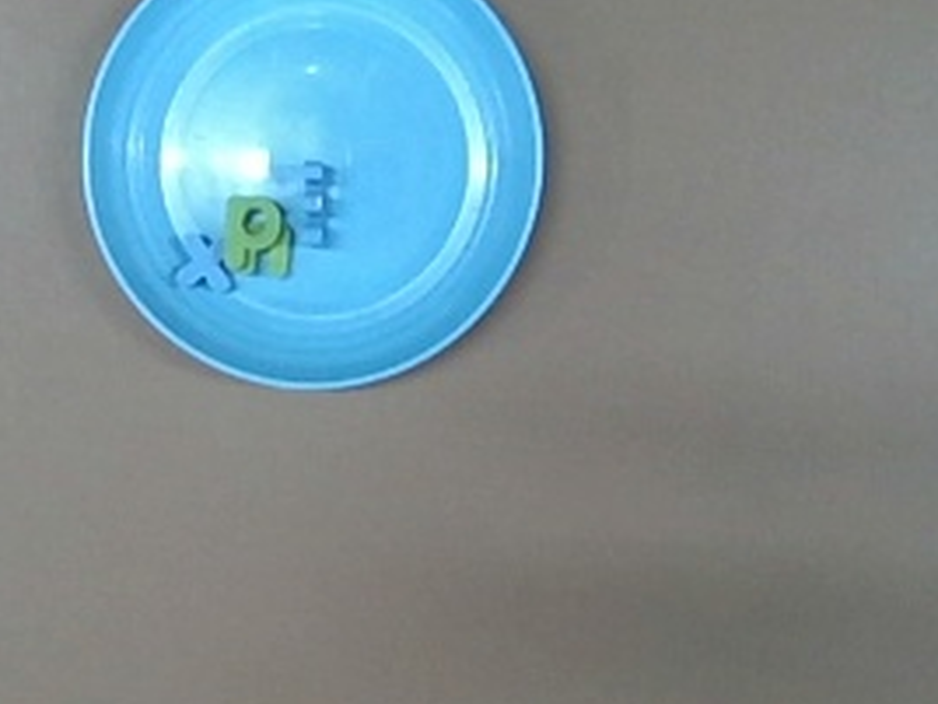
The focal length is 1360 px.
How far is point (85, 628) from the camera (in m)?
0.63
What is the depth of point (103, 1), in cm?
60.6
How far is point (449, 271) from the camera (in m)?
0.60
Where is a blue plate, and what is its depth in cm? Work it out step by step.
Location: (316, 141)
Endpoints: (85, 157), (540, 157)
Apparent span = 540 - 85 = 455 px
Physical span ≈ 19.8 cm
Distance = focal length · physical span / apparent span = 1360 · 19.8 / 455 = 59.2 cm
